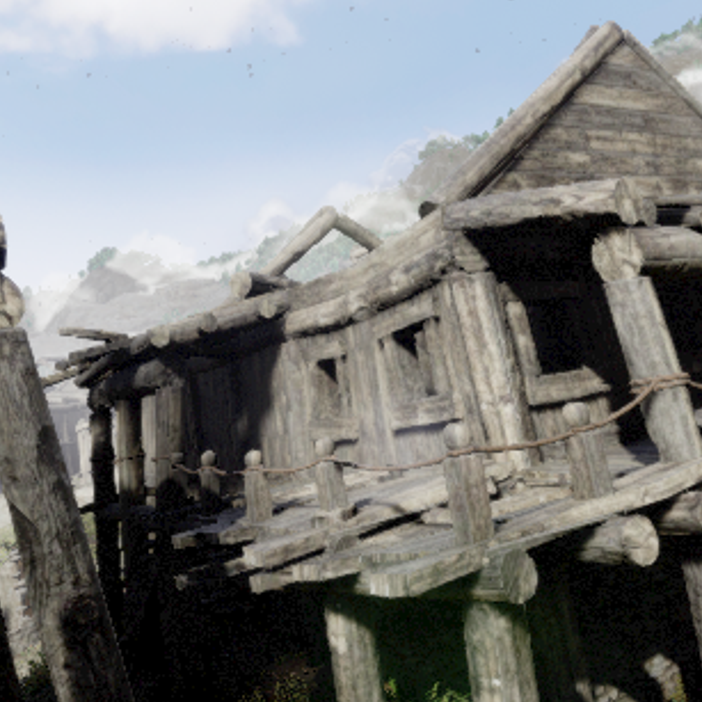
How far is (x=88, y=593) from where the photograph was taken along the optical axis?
533 cm

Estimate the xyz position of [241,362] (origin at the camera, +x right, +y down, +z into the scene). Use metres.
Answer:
(-2.04, 0.18, 13.93)

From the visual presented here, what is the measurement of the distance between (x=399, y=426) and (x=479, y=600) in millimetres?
4684

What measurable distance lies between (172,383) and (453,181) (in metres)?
5.33

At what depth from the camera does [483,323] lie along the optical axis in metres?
7.99

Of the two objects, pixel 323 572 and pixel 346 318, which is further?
pixel 346 318

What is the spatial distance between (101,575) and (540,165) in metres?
11.3

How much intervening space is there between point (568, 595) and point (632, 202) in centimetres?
406

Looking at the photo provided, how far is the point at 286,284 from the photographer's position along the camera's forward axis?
43.2 ft

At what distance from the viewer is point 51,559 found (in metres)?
5.25

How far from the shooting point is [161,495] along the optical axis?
10898mm

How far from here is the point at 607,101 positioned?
421 inches

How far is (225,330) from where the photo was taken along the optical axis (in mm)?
11738

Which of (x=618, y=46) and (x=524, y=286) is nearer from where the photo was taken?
(x=524, y=286)

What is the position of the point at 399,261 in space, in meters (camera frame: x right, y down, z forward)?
(0.64, -1.17, 9.34)

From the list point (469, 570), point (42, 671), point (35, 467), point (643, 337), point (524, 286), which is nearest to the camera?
point (469, 570)

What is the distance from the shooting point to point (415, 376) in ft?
31.4

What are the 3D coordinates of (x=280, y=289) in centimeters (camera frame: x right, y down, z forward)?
(-122, -112, 1289)

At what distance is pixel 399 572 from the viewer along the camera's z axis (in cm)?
446

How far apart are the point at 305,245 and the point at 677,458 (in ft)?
43.6

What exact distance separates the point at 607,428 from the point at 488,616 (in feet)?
15.2

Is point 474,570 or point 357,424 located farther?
point 357,424

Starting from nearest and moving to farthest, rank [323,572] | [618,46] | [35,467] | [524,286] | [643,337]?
[35,467] → [323,572] → [643,337] → [524,286] → [618,46]
